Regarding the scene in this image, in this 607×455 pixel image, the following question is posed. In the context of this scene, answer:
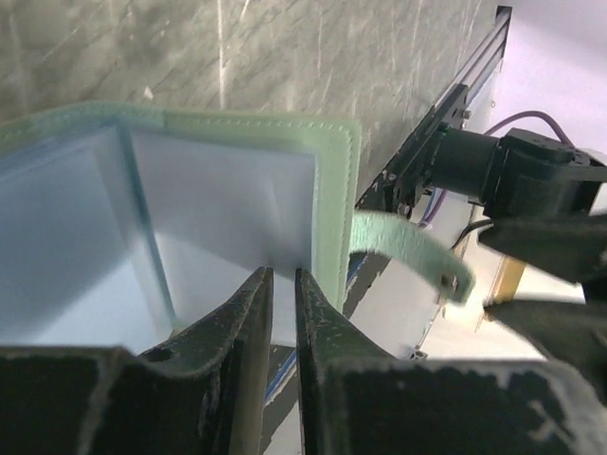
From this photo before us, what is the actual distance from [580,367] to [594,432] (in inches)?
6.85

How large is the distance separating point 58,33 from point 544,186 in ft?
1.173

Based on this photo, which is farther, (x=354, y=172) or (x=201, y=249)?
(x=201, y=249)

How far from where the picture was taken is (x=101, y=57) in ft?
0.430

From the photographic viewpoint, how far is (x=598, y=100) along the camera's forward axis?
592 millimetres

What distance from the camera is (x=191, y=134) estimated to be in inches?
5.10

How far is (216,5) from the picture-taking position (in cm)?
16.2

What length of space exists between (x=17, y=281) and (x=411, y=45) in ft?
1.025

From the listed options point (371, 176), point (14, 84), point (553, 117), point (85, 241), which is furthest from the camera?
point (553, 117)

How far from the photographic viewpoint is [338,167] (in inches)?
4.92

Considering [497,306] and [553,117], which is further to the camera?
[553,117]

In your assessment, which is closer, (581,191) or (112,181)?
(112,181)

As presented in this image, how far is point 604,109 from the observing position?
1.954 feet

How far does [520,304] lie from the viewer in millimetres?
153

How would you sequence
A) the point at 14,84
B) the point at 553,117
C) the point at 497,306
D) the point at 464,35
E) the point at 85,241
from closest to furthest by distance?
the point at 14,84
the point at 85,241
the point at 497,306
the point at 464,35
the point at 553,117

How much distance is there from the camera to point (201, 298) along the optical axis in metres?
0.169

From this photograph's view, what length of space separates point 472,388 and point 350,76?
257 millimetres

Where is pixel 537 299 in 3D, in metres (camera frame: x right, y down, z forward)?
(0.084, 0.026, 0.152)

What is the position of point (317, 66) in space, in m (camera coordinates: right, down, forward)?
(0.008, -0.088, 0.233)

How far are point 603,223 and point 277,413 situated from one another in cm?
25.0

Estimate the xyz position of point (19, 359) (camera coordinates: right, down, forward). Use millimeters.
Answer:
(-22, 10, 32)

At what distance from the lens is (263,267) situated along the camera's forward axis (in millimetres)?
140

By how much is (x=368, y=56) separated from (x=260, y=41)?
0.373ft
